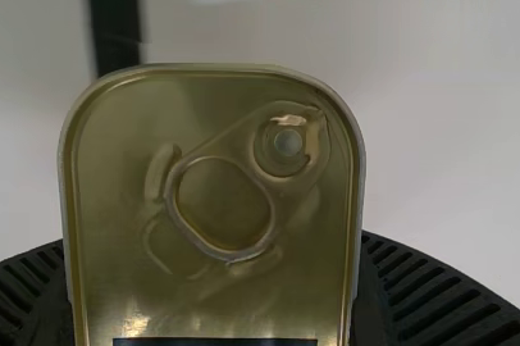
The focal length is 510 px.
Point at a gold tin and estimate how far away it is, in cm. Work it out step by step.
Position in the image: (213, 177)
Opposite edges: (69, 292), (352, 292)
Apparent size = 352 - 69 = 283 px
True size ≈ 5.0 cm
Distance from the camera = focal length × true size / apparent size = 510 × 5.0 / 283 = 9.0 cm
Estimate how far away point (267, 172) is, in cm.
8.6
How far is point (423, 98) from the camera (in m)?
0.190
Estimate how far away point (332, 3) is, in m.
0.180
